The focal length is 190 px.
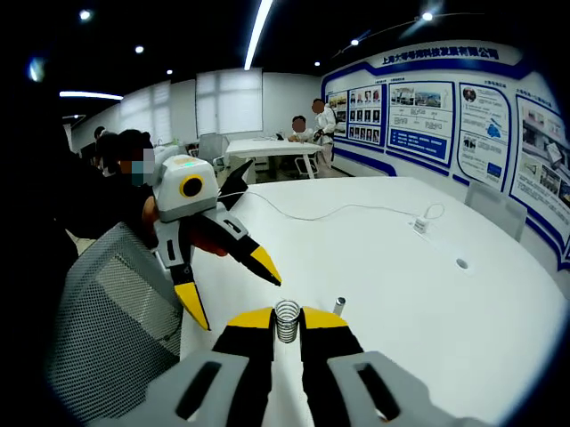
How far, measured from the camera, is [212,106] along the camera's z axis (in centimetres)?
364.1

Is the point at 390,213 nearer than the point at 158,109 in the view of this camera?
Yes

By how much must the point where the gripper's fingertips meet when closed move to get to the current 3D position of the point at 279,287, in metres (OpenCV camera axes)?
(-0.019, 0.052, 0.174)

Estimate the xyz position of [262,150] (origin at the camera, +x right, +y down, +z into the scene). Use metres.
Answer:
(-0.296, -0.791, 2.036)

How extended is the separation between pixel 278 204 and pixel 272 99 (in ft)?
14.584

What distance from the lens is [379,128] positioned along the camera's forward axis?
8.335ft

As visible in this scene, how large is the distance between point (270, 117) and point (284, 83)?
3.373 feet

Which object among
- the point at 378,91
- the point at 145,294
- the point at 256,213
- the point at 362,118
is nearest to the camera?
the point at 145,294

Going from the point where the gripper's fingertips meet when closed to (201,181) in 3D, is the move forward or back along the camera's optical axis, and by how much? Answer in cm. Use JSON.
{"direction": "forward", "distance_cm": 5.6}

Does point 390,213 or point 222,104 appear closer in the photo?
point 390,213

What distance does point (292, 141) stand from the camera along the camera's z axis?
8.945 feet

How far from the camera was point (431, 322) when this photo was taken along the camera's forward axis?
0.666 feet

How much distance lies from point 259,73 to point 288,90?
858 millimetres

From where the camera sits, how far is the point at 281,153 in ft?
6.925

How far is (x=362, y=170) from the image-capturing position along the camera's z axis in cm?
328.6

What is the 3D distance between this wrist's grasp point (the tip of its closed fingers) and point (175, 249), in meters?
0.131

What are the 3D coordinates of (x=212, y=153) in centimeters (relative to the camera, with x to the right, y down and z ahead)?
(-122.5, -107.6, 273.7)

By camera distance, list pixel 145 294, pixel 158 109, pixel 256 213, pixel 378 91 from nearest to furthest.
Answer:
pixel 145 294, pixel 256 213, pixel 378 91, pixel 158 109

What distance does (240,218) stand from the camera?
0.516 meters

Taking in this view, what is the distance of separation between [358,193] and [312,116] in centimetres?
448.7

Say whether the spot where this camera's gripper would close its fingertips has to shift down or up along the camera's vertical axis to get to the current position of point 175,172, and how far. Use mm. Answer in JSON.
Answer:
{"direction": "up", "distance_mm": 109}

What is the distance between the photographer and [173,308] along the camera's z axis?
0.253m

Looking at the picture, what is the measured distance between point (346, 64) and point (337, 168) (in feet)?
8.228

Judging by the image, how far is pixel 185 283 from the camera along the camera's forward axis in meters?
0.149

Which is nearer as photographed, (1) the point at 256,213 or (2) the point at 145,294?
(2) the point at 145,294

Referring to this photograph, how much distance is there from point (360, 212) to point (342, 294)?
33.4 cm

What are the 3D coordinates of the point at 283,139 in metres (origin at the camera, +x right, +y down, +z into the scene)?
(-0.081, -1.463, 3.189)
